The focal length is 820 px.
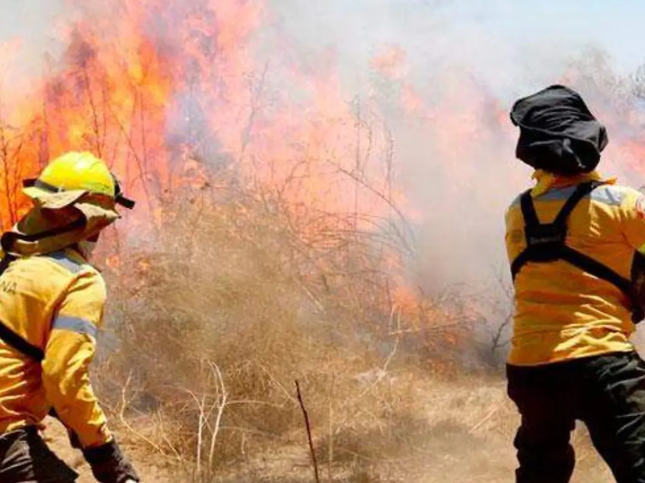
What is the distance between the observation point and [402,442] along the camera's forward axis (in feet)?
17.4

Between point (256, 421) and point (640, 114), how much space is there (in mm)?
5388

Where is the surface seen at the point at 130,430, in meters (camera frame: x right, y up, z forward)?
(-1.26, -1.24, 5.47)

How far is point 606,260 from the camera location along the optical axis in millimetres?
2953

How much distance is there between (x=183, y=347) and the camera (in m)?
6.04

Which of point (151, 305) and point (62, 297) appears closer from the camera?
point (62, 297)

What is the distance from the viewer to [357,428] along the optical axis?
18.0ft

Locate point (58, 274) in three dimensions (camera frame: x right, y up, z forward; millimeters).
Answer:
(-882, -112, 2799)

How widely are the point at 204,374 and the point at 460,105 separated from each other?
483 centimetres

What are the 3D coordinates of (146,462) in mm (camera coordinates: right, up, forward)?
(-1115, -1406, 5290)

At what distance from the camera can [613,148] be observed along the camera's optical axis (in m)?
7.95

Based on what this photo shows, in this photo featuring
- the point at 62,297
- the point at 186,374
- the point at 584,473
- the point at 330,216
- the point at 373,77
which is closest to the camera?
the point at 62,297

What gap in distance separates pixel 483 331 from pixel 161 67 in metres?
5.62

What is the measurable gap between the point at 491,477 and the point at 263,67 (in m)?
6.75

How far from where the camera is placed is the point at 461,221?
8103 mm

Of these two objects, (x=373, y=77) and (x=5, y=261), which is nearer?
(x=5, y=261)

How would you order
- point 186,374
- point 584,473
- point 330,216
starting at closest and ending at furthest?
point 584,473 → point 186,374 → point 330,216

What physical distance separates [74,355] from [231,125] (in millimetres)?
7686

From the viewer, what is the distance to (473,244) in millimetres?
7914

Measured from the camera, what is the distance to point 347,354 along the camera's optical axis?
6.40 m

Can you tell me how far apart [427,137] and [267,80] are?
241cm

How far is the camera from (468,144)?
28.5 ft
